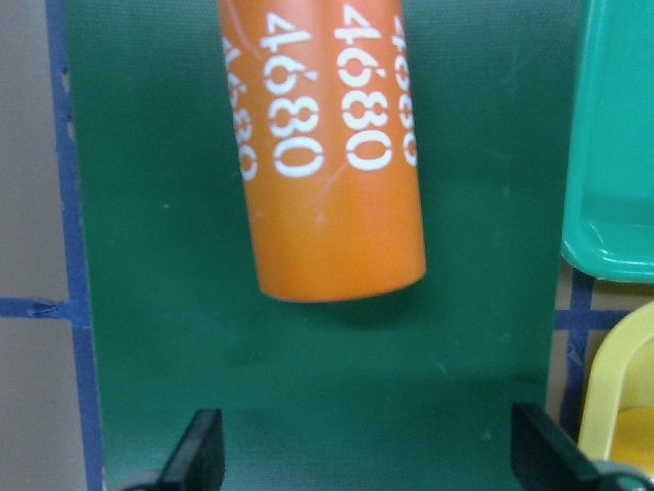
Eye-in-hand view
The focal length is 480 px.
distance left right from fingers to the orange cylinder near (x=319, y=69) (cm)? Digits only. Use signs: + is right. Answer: -1.4
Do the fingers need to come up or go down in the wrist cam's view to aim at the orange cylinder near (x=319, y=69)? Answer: up
